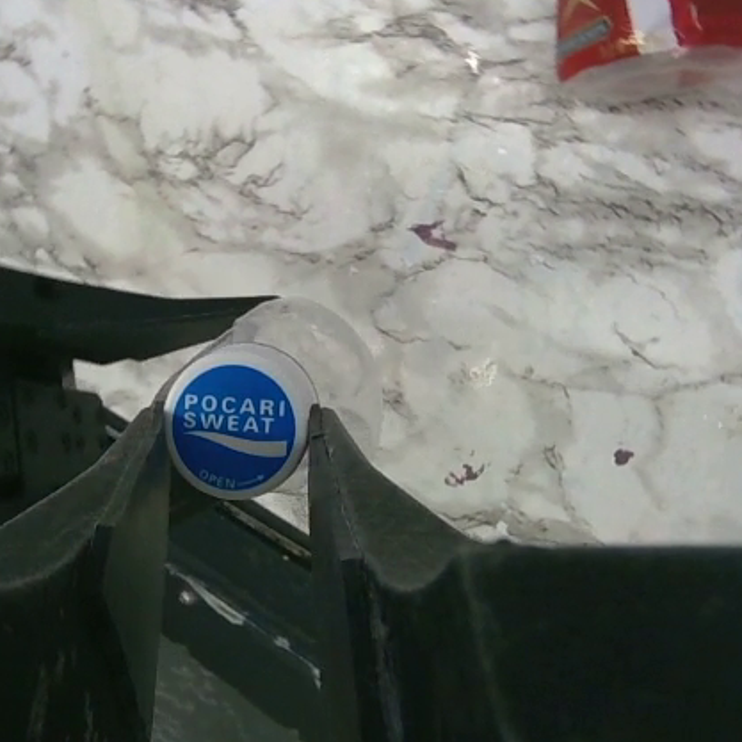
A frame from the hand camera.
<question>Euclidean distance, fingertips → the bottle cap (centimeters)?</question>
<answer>About 1.7 cm</answer>
